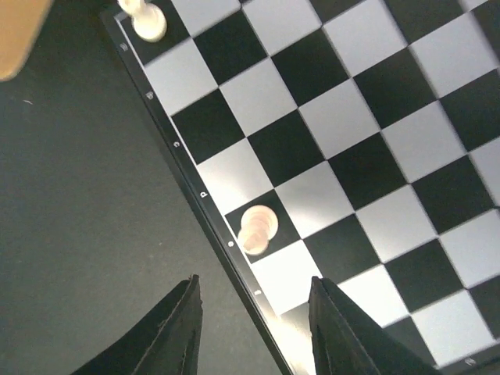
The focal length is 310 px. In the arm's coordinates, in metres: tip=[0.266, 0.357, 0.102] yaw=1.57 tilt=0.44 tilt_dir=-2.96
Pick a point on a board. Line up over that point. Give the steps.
Board: pixel (344, 115)
Where the gripper would land: (266, 245)
Offset right in the picture ≈ 0.042 m
Offset up in the picture ≈ 0.070 m
Picture right, in the arm's axes = (cos(yaw), sin(yaw)) = (cos(1.57), sin(1.57)) = (0.001, 1.000)
Picture up, in the arm's axes = (-sin(yaw), cos(yaw)) = (-1.000, 0.001)
Move = offset right · picture right + offset up · picture up = 0.042 · (0.001, 1.000) + 0.070 · (-1.000, 0.001) = (-0.070, 0.042) m
Goal = tip + move = (0.266, 0.357) + (-0.070, 0.042) = (0.196, 0.399) m
Length of the move = √((-0.070)² + 0.042²) = 0.082 m
Lined up before the move (within 0.02 m)? 0.082 ≥ 0.02, so no
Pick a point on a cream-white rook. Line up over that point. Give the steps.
Cream-white rook: pixel (148, 17)
Where the gripper would land: (266, 245)
Offset right in the picture ≈ -0.059 m
Offset up in the picture ≈ 0.121 m
Picture right, in the arm's axes = (cos(yaw), sin(yaw)) = (cos(1.57), sin(1.57)) = (0.001, 1.000)
Picture up, in the arm's axes = (-sin(yaw), cos(yaw)) = (-1.000, 0.001)
Move = offset right · picture right + offset up · picture up = -0.059 · (0.001, 1.000) + 0.121 · (-1.000, 0.001) = (-0.121, -0.059) m
Goal = tip + move = (0.266, 0.357) + (-0.121, -0.059) = (0.145, 0.298) m
Length of the move = √((-0.121)² + (-0.059)²) = 0.135 m
Lined up before the move (within 0.02 m)? 0.135 ≥ 0.02, so no
